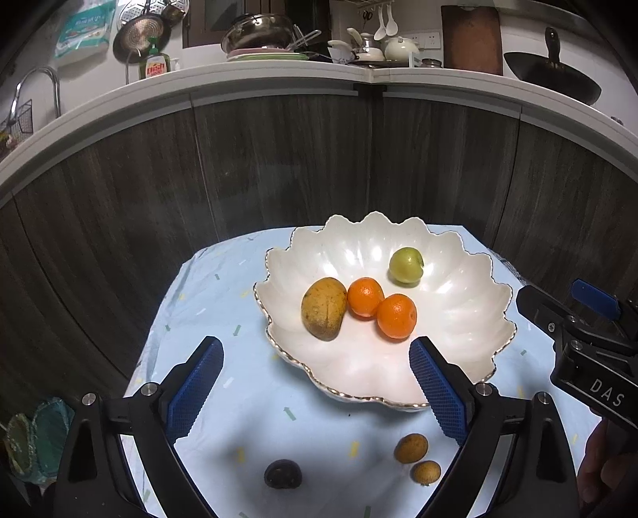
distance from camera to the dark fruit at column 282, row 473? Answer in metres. 0.136 metres.
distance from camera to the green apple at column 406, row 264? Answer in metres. 0.292 metres.
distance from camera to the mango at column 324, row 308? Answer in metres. 0.253 metres.
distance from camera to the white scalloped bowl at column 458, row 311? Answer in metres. 0.267 metres.
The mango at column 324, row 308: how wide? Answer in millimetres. 48 millimetres.
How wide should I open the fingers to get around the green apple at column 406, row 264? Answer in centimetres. 4.5 centimetres.
